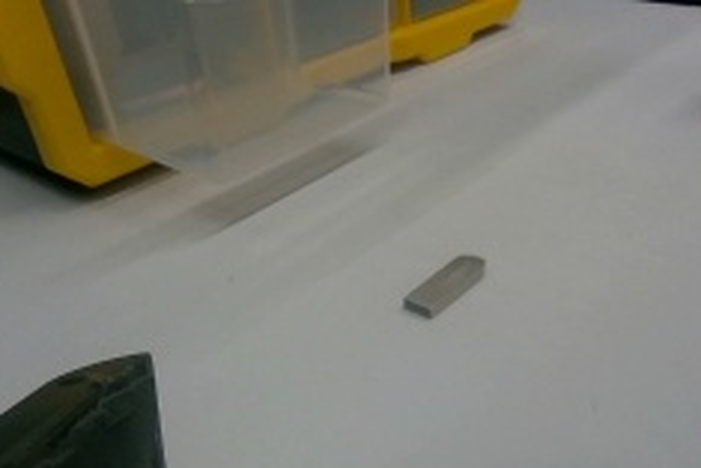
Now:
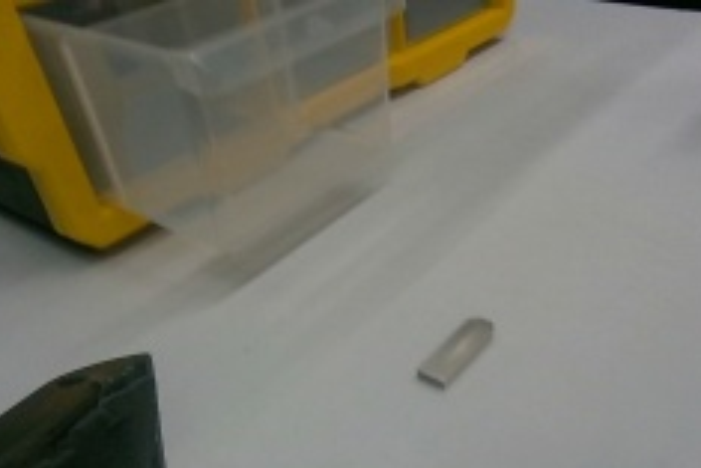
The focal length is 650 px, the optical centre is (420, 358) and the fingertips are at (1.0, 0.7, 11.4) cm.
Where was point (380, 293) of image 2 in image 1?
[371, 234]
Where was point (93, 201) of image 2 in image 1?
[85, 136]
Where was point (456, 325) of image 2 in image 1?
[447, 260]
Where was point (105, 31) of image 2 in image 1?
out of view
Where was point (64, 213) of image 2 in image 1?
[53, 145]
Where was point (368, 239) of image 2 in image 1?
[362, 189]
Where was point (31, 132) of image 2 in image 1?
[24, 55]
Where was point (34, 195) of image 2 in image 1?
[24, 126]
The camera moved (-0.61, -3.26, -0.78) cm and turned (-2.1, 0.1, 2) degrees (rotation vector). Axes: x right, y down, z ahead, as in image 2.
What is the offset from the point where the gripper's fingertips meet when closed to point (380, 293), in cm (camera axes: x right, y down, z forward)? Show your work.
In image 1: (371, 234)
Lens distortion: small
Corrected for the turn = (371, 234) rotated by (2.1, -0.1, -2) degrees = (365, 211)
Parallax in y = 211 - 293 = -82 px
Pixels from centre = 211 - 358 = -147 px
Depth = (focal length × move down - pixels from centre × move ahead) / parallax = (650 × (-3.26) - (-147) × (-0.78)) / (-82) = (-2119 - 114.66) / (-82) = -2233.66 / (-82) = 27.2 cm
Right of the camera = (x - centre x) × depth / focal length = (380 - 420) × 27.2 / 650 = -1.7 cm
Down from the camera = (y - centre y) × depth / focal length = (293 - 358) × 27.2 / 650 = -2.7 cm
From the fingertips = (right, down, depth) - fingertips = (-1.7, -2.7, 27.2) - (1.0, 0.7, 11.4) = (-2.7, -3.4, 15.8) cm
If I closed now, would that point be between the fingertips? no
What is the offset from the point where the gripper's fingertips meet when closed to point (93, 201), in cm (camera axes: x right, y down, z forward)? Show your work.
In image 1: (85, 136)
Lens distortion: small
Corrected for the turn = (85, 136) rotated by (2.1, -0.1, -2) degrees = (71, 121)
Parallax in y = 121 - 201 = -80 px
Pixels from centre = 121 - 358 = -237 px
Depth = (focal length × move down - pixels from centre × move ahead) / parallax = (650 × (-3.26) - (-237) × (-0.78)) / (-80) = (-2119 - 184.86) / (-80) = -2303.86 / (-80) = 28.8 cm
Right of the camera = (x - centre x) × depth / focal length = (93 - 420) × 28.8 / 650 = -14.5 cm
Down from the camera = (y - centre y) × depth / focal length = (201 - 358) × 28.8 / 650 = -7.0 cm
From the fingertips = (right, down, depth) - fingertips = (-14.5, -7.0, 28.8) - (1.0, 0.7, 11.4) = (-15.5, -7.7, 17.4) cm
If I closed now, would that point be between the fingertips? no
